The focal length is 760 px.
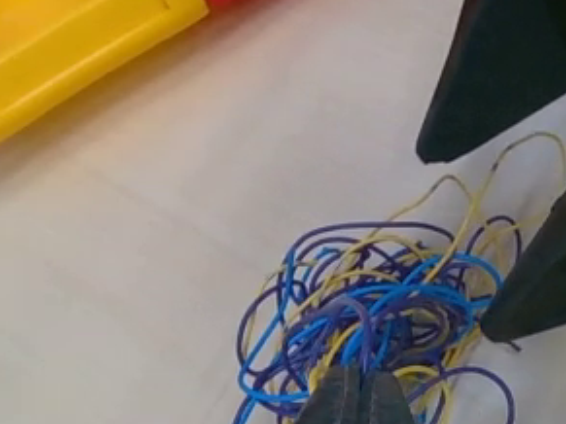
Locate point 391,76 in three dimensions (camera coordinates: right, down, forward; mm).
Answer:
(51, -61, 355)

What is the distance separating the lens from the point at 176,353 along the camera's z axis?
1.065 ft

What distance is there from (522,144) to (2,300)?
0.783ft

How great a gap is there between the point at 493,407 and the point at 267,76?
185mm

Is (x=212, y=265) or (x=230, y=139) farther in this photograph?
(x=230, y=139)

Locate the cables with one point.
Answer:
[368,319]

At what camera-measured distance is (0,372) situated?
13.37 inches

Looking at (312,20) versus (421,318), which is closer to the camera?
(421,318)

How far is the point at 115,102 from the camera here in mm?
383

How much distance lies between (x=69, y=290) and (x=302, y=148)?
0.395ft

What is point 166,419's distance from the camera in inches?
12.37

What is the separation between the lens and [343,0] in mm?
377

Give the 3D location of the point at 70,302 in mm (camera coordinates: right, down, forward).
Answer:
(-91, 40, 345)

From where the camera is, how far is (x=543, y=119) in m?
0.330

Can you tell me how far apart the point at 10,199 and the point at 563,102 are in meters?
0.255

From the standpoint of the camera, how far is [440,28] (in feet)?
1.180

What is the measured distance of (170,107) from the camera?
374 millimetres

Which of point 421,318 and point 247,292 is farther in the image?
point 247,292
